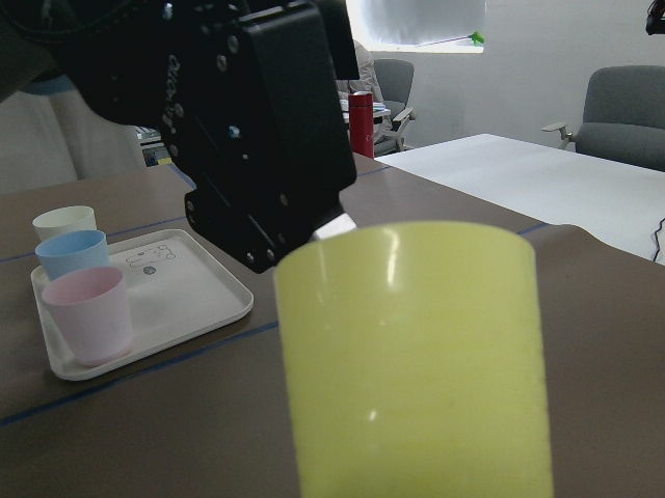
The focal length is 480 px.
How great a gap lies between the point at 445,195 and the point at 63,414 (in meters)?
0.679

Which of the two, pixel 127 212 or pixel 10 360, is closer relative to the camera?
pixel 10 360

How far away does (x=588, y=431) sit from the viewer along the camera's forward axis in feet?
1.257

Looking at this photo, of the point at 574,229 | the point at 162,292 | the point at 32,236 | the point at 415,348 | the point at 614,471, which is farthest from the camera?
the point at 32,236

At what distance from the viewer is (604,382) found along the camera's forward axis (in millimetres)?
430

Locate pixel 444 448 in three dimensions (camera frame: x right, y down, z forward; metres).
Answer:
(0.027, 0.049, 0.117)

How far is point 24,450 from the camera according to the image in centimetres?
40.1

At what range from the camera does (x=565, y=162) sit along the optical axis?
1.353m

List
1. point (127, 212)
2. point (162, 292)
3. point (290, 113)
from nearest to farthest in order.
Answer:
1. point (290, 113)
2. point (162, 292)
3. point (127, 212)

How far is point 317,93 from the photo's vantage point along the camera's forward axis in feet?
0.526

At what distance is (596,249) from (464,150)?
916 mm

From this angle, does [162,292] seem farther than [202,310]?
Yes

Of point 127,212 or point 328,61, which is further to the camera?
point 127,212

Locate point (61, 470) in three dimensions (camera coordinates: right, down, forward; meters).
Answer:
(-0.216, 0.178, 0.380)

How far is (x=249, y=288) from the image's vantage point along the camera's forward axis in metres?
0.621

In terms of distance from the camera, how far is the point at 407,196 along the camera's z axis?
0.888 metres

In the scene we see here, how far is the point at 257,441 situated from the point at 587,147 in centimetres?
233.1

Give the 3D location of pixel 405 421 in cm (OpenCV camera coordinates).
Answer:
(1.8, 4.3, 11.8)

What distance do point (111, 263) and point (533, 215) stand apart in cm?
82.6

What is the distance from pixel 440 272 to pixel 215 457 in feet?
1.091

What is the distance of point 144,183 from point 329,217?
986 millimetres

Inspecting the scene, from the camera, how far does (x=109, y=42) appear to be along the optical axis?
0.178m

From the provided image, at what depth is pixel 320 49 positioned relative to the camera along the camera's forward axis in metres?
0.155
